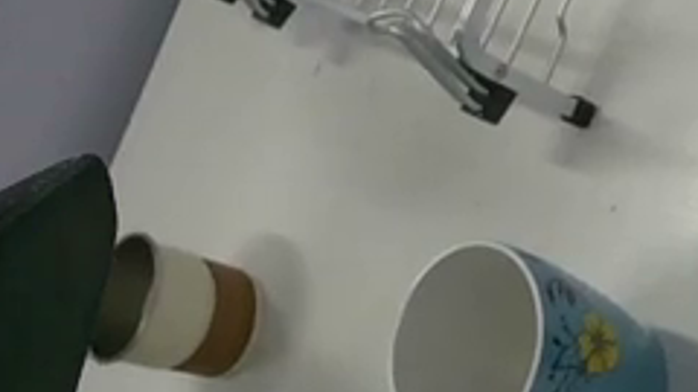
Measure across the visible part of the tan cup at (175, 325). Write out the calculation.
True size ≈ 6.4 cm
Opposite edges: (165, 367), (193, 257)
Apparent size = √((193 − 165)² + (367 − 257)²) = 114 px
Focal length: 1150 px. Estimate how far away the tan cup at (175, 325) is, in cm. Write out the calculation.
Distance = focal length × true size ÷ apparent size = 1150 × 6.4 ÷ 114 = 64.6 cm
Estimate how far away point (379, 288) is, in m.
0.64
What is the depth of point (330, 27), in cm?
76.8
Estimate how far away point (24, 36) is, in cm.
89.0
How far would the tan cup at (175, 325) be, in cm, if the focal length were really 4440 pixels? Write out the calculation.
Distance = focal length × true size ÷ apparent size = 4440 × 6.4 ÷ 114 = 249.3 cm
